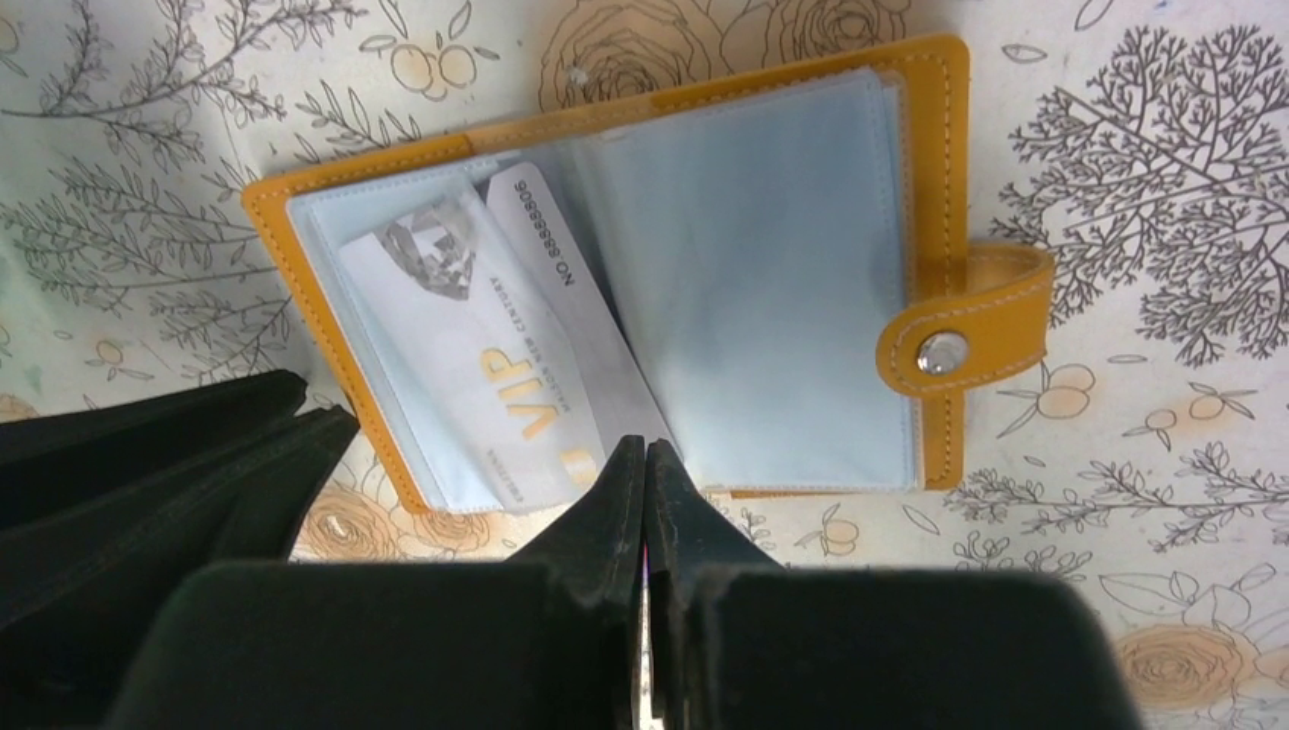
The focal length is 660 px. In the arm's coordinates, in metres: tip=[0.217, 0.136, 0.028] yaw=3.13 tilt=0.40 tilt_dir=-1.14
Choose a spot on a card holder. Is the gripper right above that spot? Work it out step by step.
Card holder: pixel (759, 189)
Going straight down, the gripper lands at: (656, 424)
Gap right in the image ≈ 0.020 m
Gap up in the image ≈ 0.057 m
Image right, in the arm's axes = (cos(yaw), sin(yaw)) = (cos(3.13), sin(3.13)) = (-1.000, 0.012)
Image up, in the arm's axes = (-sin(yaw), cos(yaw)) = (-0.012, -1.000)
Move = gap right * image right + gap up * image up = 0.020 * (-1.000, 0.012) + 0.057 * (-0.012, -1.000) = (-0.021, -0.057) m
Goal = tip + move = (0.217, 0.136) + (-0.021, -0.057) = (0.196, 0.079) m
Length of the move = sqrt((-0.021)^2 + (-0.057)^2) = 0.061 m
Lined up (within 0.02 m)? 0.061 >= 0.02, so no
